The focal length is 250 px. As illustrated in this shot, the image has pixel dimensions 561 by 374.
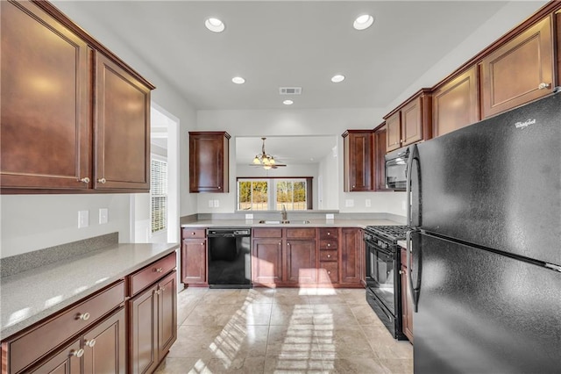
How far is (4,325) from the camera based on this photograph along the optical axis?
2.91 ft

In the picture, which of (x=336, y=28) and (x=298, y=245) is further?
(x=298, y=245)

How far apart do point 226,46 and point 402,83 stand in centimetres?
226

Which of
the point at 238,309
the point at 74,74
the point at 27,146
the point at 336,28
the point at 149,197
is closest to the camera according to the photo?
the point at 27,146

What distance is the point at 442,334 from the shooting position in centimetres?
130

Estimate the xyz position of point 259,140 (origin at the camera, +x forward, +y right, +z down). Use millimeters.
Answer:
(6141, -501, -1141)

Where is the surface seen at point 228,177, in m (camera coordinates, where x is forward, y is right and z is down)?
(4.22, -0.87, -0.15)

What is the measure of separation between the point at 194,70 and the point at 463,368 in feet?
10.8

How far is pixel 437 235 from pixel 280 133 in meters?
3.25

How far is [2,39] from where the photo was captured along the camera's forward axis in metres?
1.07

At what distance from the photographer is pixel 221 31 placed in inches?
85.0

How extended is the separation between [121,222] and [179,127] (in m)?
1.77

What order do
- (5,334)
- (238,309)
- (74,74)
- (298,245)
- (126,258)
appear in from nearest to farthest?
1. (5,334)
2. (74,74)
3. (126,258)
4. (238,309)
5. (298,245)

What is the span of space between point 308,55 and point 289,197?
27.1 ft

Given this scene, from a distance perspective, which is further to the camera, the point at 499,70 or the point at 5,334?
the point at 499,70

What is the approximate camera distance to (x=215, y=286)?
3.65 m

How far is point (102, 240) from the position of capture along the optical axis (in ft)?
6.70

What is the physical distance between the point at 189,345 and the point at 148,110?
2129 millimetres

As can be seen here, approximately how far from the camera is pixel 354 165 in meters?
3.91

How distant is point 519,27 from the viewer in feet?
4.51

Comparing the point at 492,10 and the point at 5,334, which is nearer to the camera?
the point at 5,334

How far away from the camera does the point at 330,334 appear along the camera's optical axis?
246cm

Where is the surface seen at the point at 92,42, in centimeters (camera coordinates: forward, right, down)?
(154, -114, -88)
